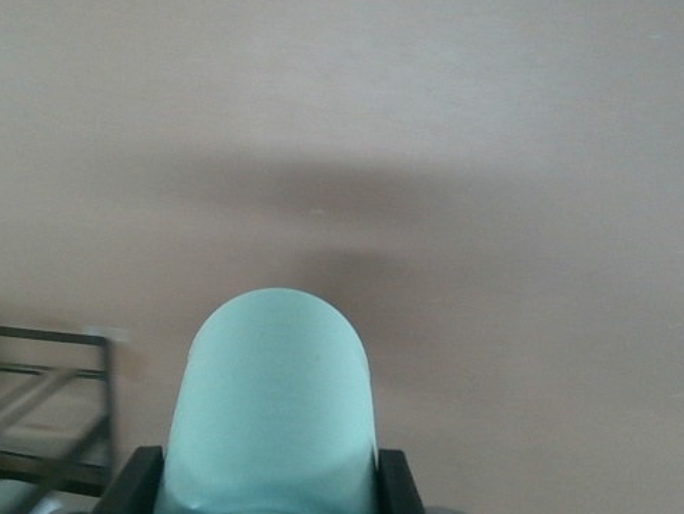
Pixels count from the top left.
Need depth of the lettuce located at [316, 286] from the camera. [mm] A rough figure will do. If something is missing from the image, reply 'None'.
None

